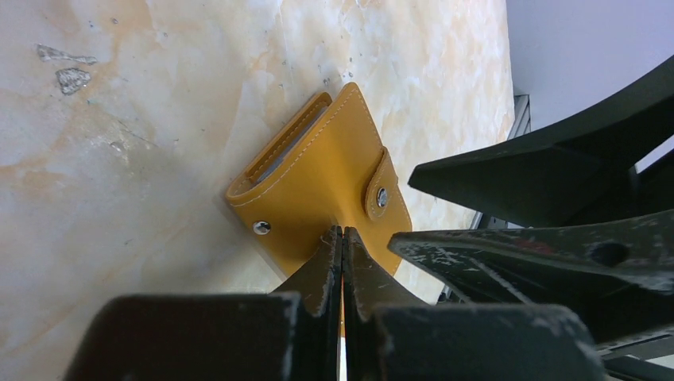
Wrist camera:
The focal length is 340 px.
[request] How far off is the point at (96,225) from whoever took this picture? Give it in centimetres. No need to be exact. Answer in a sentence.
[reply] The point at (96,225) has a depth from the camera of 9 centimetres.
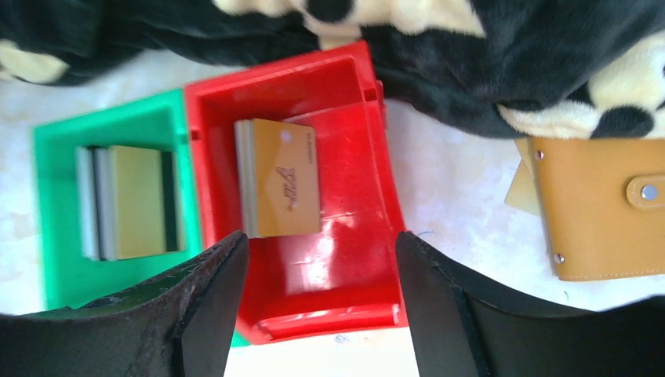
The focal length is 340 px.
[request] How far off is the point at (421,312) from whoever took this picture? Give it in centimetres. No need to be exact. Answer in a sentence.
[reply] The point at (421,312) has a depth from the camera of 11 centimetres.
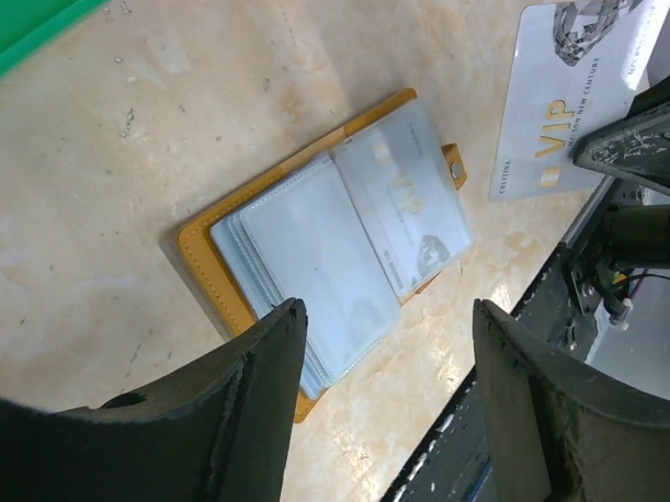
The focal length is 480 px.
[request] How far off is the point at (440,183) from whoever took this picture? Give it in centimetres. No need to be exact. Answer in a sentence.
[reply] The point at (440,183) has a depth from the camera of 26 centimetres.
